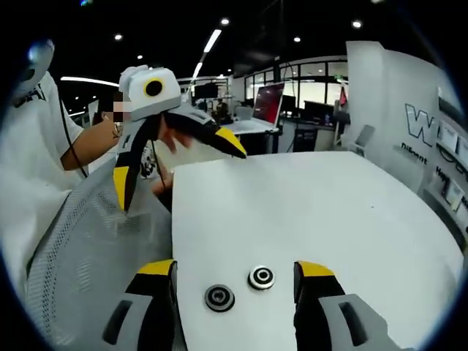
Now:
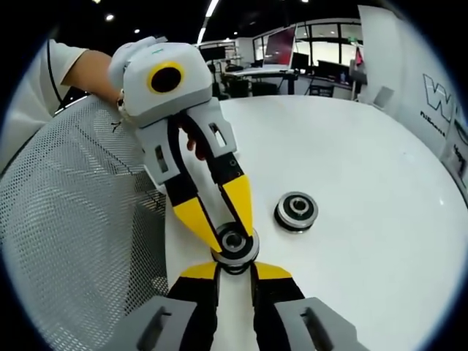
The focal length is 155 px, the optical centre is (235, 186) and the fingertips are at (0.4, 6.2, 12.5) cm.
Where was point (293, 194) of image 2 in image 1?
[260, 268]
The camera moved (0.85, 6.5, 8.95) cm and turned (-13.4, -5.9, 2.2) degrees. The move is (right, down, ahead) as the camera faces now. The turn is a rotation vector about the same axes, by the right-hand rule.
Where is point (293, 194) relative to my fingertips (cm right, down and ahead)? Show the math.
Same point in image 1: (260, 268)
Lens distortion: too large to triangulate
Estimated depth ≈ 15.3 cm
Right of the camera ≈ 6.0 cm
Down from the camera ≈ 0.9 cm
From the fingertips = (right, down, depth) - fingertips = (6.0, 0.9, 15.3) - (0.4, 6.2, 12.5) = (5.6, -5.3, 2.8) cm
Between the fingers? no
